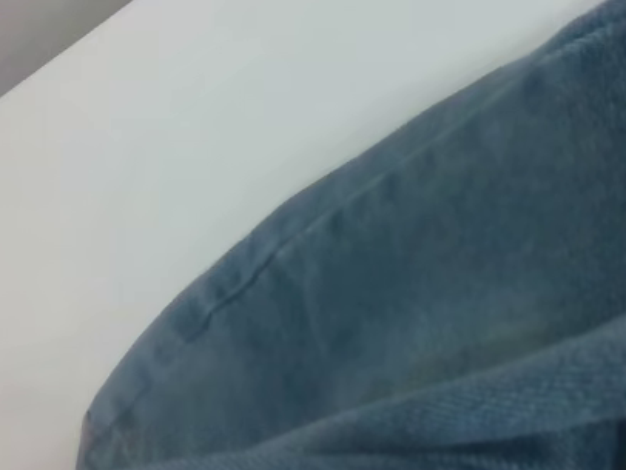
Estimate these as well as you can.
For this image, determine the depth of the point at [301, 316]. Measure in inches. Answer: 11.9 inches
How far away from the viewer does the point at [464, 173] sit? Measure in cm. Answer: 24.5 centimeters
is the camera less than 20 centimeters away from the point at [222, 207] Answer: No
